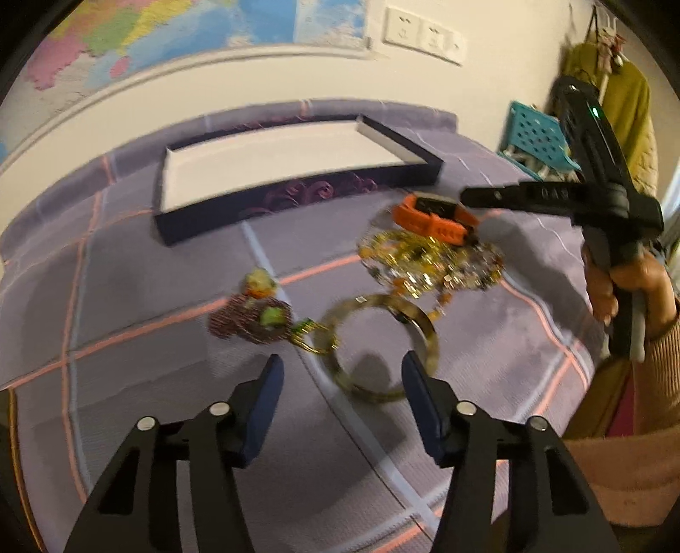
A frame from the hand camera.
extra camera distance the orange watch seen at 434,219 compared to the purple beaded charm seen at 251,319 (meters): 0.038
distance from the teal perforated stool seen at 536,141 to the purple beaded charm seen at 251,319 (meters): 0.976
pixel 272,128–the orange watch seen at 434,219 distance (meters): 0.274
